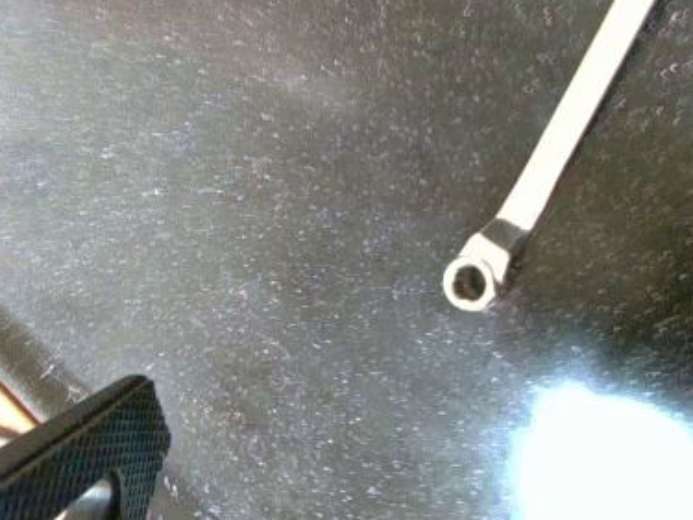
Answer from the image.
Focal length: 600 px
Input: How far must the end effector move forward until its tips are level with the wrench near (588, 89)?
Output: Roughly 0.129m ahead of the tips.
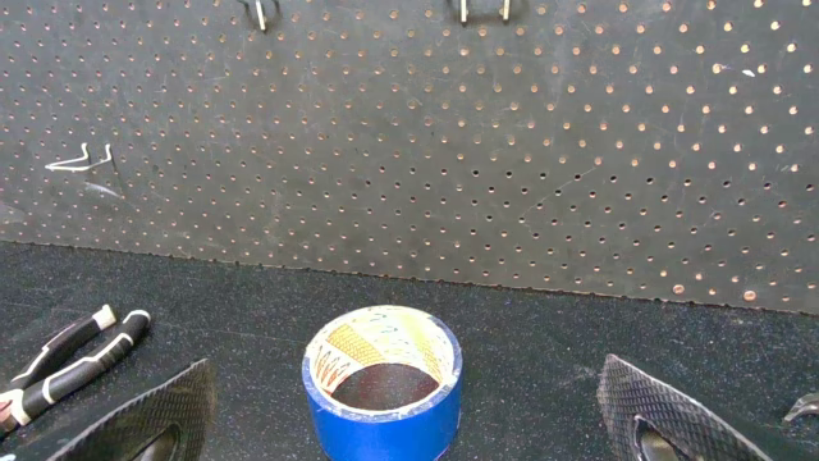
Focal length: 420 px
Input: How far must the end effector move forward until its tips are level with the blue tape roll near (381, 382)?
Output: Roughly 0.133m ahead of the tips.
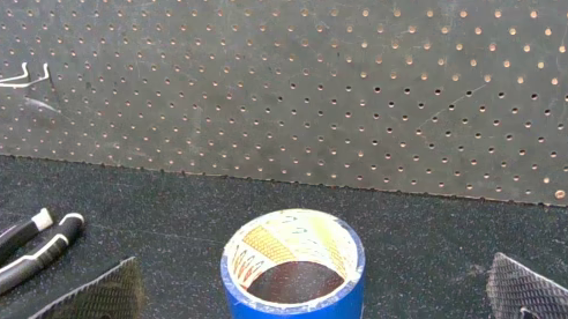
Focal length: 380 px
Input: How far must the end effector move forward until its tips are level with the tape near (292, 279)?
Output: Roughly 0.133m ahead of the tips.
